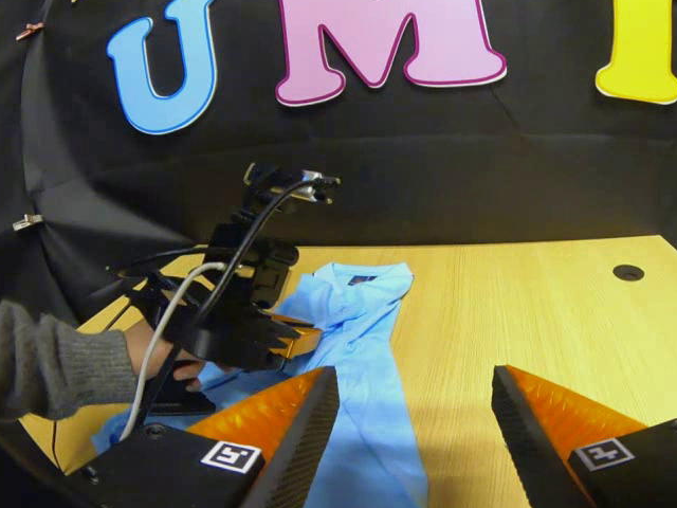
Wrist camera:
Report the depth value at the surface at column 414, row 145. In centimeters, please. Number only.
50.0

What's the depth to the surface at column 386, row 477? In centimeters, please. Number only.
22.1

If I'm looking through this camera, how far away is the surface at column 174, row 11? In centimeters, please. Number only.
43.8

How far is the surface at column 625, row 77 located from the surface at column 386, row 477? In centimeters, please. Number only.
63.6

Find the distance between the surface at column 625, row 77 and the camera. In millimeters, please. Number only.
299

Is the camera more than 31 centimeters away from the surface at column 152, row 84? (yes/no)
yes

